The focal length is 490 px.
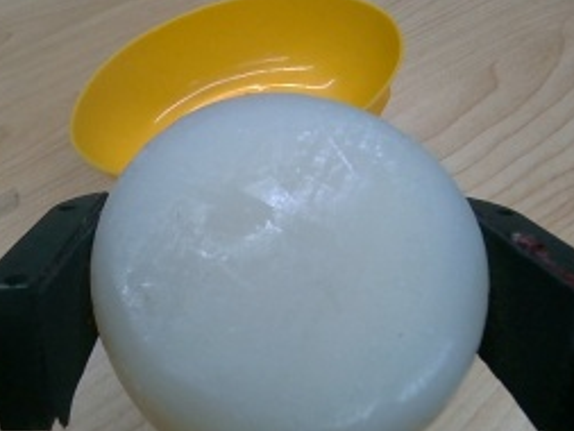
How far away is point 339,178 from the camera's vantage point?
0.259 ft

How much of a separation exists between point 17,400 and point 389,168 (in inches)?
2.60

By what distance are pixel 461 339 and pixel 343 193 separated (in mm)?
28

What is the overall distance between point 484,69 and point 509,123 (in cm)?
3.5

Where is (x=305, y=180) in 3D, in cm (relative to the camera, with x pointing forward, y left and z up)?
(7.8, -0.3, 0.6)

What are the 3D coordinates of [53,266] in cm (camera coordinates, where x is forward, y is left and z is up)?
(6.9, 3.4, -0.8)

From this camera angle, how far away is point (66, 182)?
0.21 metres

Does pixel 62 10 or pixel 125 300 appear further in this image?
pixel 62 10

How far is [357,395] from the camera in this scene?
6.9 cm

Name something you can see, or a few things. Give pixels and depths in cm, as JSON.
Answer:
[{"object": "white ball", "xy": [291, 284], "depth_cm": 7.2}, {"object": "orange bowl", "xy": [248, 55], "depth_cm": 20.1}]

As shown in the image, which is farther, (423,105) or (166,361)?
(423,105)

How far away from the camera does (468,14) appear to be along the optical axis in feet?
0.92

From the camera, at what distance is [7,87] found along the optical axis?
0.23 meters

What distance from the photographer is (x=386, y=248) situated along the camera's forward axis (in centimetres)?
7.6

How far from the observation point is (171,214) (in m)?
0.07

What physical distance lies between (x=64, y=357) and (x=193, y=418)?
0.072 ft

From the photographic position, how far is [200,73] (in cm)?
19.6
